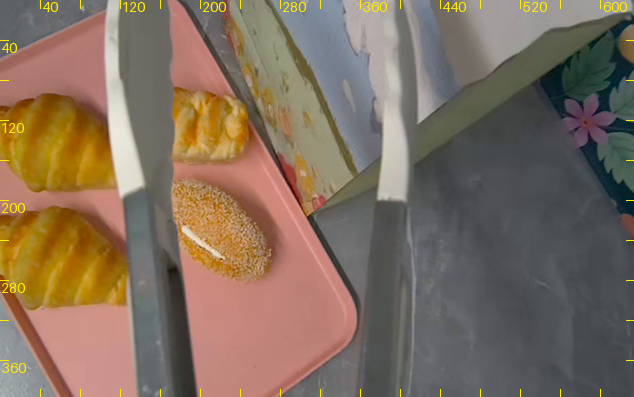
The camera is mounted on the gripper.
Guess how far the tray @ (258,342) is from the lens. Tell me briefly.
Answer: Its depth is about 16.7 in.
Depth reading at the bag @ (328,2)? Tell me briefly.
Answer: About 11.4 in.
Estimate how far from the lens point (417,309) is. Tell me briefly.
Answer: The depth is 19.0 in.
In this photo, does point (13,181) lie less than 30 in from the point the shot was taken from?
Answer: yes
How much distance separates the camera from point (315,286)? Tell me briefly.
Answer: About 17.8 in.
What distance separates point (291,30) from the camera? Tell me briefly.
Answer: Estimated at 13.6 in.
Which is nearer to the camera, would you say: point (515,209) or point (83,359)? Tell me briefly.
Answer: Point (83,359).
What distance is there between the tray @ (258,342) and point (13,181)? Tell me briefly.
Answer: I get 10.5 in.
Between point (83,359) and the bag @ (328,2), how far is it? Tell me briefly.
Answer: approx 13.1 in
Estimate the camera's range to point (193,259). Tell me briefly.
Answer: Roughly 15.3 in.
